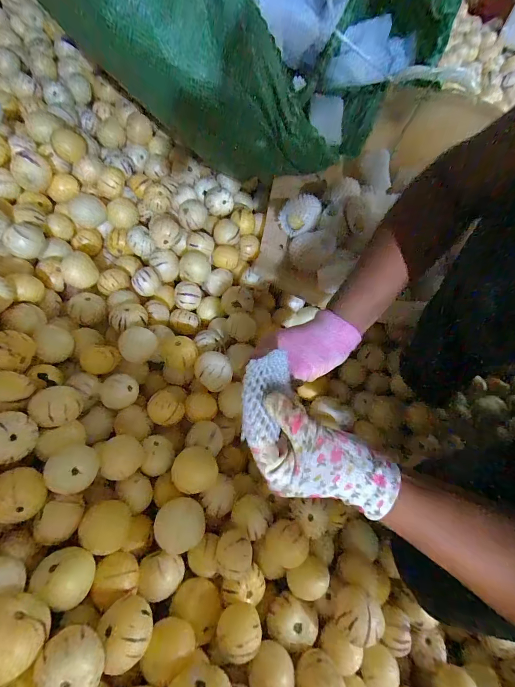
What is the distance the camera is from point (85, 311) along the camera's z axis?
0.481 metres

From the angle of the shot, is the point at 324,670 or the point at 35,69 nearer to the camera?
the point at 324,670

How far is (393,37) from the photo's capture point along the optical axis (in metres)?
0.601

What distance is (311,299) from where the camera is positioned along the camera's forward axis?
0.542 m

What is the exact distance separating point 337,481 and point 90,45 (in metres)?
0.671

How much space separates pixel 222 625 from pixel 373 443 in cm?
31.6

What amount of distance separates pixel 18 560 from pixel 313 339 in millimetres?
354

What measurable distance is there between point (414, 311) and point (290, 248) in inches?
9.26

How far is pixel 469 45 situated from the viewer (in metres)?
0.942

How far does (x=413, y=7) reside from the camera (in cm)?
54.9

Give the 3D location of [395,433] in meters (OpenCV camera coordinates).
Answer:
(0.220, 0.143, 0.523)

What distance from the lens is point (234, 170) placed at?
0.585 m

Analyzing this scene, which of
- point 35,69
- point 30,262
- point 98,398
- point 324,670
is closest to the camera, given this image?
point 324,670

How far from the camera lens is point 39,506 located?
32.6 cm

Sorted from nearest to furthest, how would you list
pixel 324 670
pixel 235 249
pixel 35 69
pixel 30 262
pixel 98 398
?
pixel 324 670 < pixel 98 398 < pixel 30 262 < pixel 235 249 < pixel 35 69

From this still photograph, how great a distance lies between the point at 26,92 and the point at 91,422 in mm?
614

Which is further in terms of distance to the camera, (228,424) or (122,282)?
(122,282)

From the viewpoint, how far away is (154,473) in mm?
396

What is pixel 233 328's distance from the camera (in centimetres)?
50.0

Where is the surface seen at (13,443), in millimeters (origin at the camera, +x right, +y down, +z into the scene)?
(-244, 100, 329)

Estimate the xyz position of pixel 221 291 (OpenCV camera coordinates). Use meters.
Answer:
(-0.060, -0.087, 0.551)

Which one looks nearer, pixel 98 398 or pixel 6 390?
pixel 6 390

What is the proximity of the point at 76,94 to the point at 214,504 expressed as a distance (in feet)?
2.655
